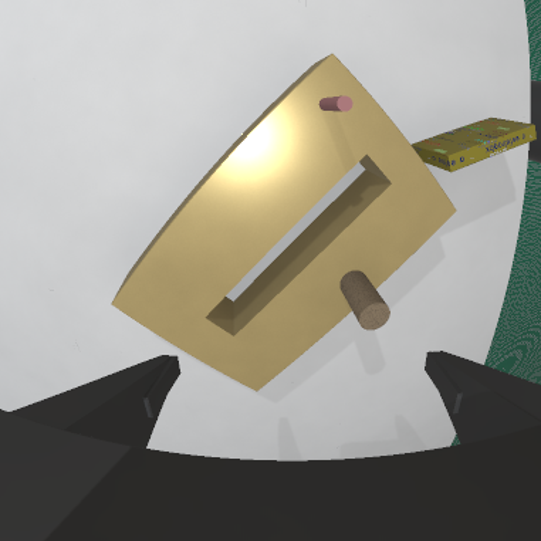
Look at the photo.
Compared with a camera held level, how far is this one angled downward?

about 62°

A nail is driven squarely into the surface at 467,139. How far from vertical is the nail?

about 89°

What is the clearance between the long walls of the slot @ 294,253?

about 2.2 cm

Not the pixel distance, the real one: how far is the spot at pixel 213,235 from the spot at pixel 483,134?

about 17.0 cm

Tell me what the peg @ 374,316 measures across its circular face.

about 1.7 cm

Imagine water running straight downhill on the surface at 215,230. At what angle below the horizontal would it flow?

about 0°

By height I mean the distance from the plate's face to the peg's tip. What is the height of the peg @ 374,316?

about 3.4 cm

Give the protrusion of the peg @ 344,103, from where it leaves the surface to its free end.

about 3.0 cm

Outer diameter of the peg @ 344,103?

about 0.6 cm

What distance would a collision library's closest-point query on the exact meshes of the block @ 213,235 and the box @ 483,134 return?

about 0.8 cm

